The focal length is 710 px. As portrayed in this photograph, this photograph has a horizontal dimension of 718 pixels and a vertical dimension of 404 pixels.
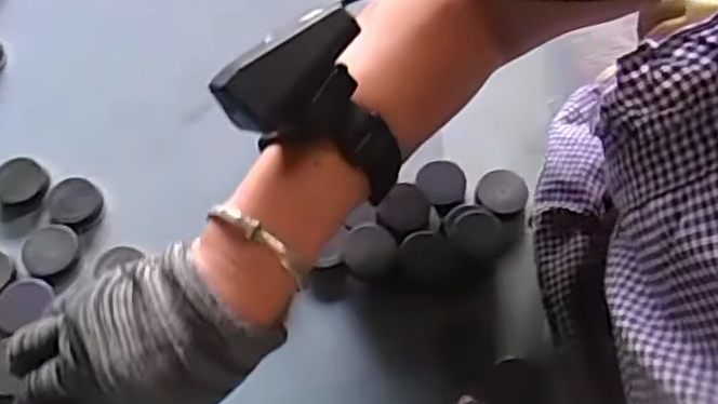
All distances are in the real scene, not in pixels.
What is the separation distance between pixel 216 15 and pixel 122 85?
0.095 metres

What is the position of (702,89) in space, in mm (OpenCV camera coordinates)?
(120, -40, 247)

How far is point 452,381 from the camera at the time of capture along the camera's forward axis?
41.0 centimetres

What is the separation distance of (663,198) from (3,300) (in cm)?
36.2

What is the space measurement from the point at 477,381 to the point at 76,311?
22.2 centimetres

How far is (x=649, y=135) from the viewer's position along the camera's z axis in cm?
27.0

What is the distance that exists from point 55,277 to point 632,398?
0.328m

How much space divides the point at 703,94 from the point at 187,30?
37.9 cm

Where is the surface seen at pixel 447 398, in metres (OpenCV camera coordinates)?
(0.051, 0.113, 0.406)

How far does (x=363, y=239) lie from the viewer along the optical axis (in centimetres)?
42.6

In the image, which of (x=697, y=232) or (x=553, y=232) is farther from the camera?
(x=553, y=232)

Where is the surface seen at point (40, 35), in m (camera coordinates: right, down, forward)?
(-0.228, -0.119, 0.504)

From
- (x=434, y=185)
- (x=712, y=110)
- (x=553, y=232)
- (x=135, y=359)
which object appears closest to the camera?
(x=712, y=110)

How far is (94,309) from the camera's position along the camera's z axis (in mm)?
323

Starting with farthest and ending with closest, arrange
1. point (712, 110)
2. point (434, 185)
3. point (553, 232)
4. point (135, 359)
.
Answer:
point (434, 185) > point (553, 232) > point (135, 359) > point (712, 110)

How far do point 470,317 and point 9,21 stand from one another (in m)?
0.392

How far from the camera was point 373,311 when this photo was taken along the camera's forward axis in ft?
1.384

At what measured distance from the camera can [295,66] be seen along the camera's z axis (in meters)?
0.319

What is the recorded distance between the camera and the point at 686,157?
254 mm

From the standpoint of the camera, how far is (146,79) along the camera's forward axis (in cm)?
49.4

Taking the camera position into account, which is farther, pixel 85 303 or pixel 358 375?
pixel 358 375

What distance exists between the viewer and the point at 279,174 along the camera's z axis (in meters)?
0.334
